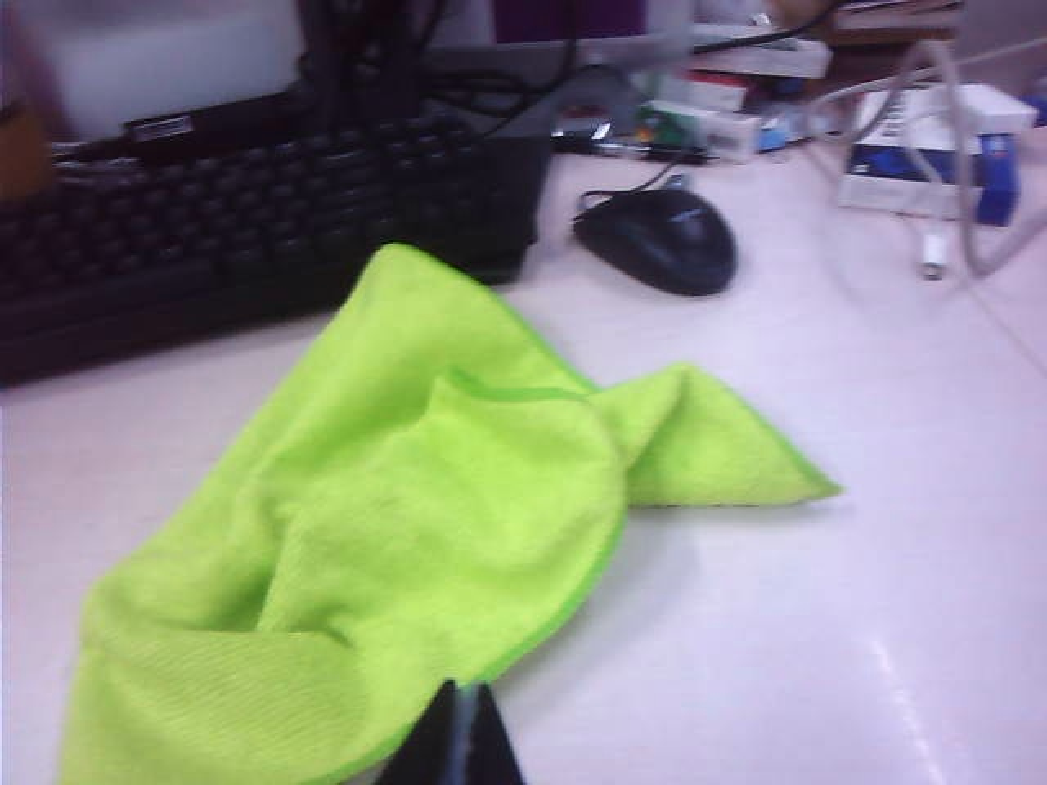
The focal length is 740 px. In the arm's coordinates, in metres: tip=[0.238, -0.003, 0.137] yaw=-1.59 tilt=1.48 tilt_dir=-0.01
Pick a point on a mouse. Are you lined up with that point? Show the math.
Mouse: at (658, 241)
Going straight down, the gripper lands: below the image
Offset right in the image ≈ 0.062 m
Offset up in the image ≈ 0.312 m
Image right, in the arm's axes = (cos(yaw), sin(yaw)) = (cos(-1.59), sin(-1.59)) = (-0.019, -1.000)
Image up, in the arm's axes = (-sin(yaw), cos(yaw)) = (1.000, -0.019)
Move = offset right × image right + offset up × image up = 0.062 × (-0.019, -1.000) + 0.312 × (1.000, -0.019) = (0.311, -0.068) m
Target = tip + move = (0.238, -0.003) + (0.311, -0.068) = (0.549, -0.071) m
Distance to move = √(0.311² + (-0.068)²) = 0.318 m
Lined up (within 0.02 m)? 0.318 ≥ 0.02, so no
